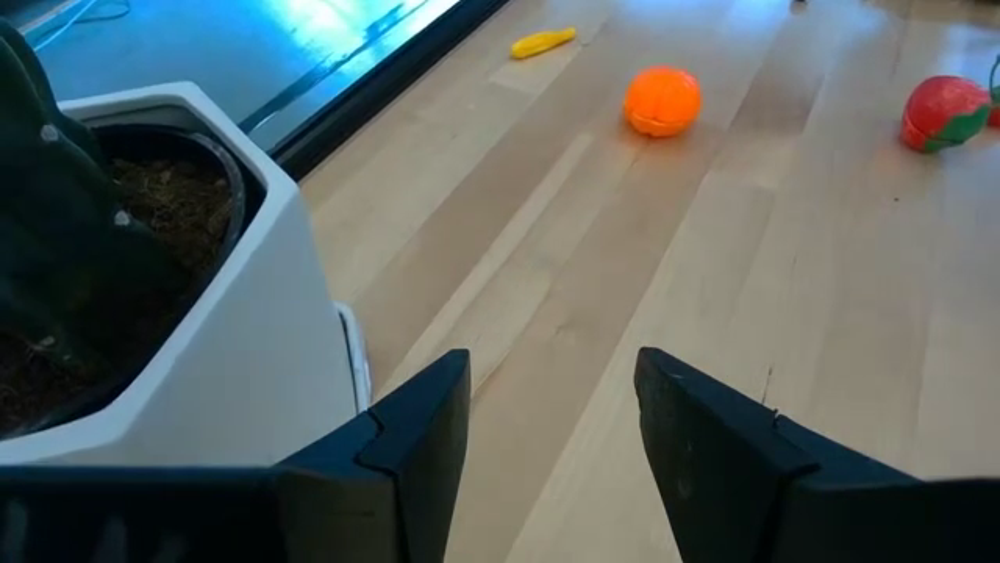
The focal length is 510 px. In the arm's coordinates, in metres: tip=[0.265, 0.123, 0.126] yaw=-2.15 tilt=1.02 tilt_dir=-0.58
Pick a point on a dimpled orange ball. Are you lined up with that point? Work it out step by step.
Dimpled orange ball: pixel (664, 94)
Where the gripper would land if it went straight down: (532, 528)
Error right in the image ~ 0.100 m
Error up in the image ~ 0.266 m
Image right, in the arm's axes = (cos(yaw), sin(yaw)) = (cos(-2.15), sin(-2.15)) = (-0.547, -0.837)
Image up, in the arm's axes = (-sin(yaw), cos(yaw)) = (0.837, -0.547)
Move = error right * image right + error up * image up = 0.100 * (-0.547, -0.837) + 0.266 * (0.837, -0.547) = (0.168, -0.229) m
Goal = tip + move = (0.265, 0.123) + (0.168, -0.229) = (0.433, -0.106) m
Length of the move = sqrt(0.168**2 + (-0.229)**2) = 0.284 m
Lined up (within 0.02 m)? 0.284 >= 0.02, so no
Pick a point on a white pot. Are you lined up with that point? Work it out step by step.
White pot: pixel (252, 383)
Where the gripper would land if it went straight down: (532, 528)
Error right in the image ~ -0.083 m
Error up in the image ~ 0.015 m
Image right, in the arm's axes = (cos(yaw), sin(yaw)) = (cos(-2.15), sin(-2.15)) = (-0.547, -0.837)
Image up, in the arm's axes = (-sin(yaw), cos(yaw)) = (0.837, -0.547)
Move = error right * image right + error up * image up = -0.083 * (-0.547, -0.837) + 0.015 * (0.837, -0.547) = (0.058, 0.061) m
Goal = tip + move = (0.265, 0.123) + (0.058, 0.061) = (0.323, 0.184) m
Length of the move = sqrt(0.058**2 + 0.061**2) = 0.084 m
Lined up (within 0.02 m)? 0.084 >= 0.02, so no
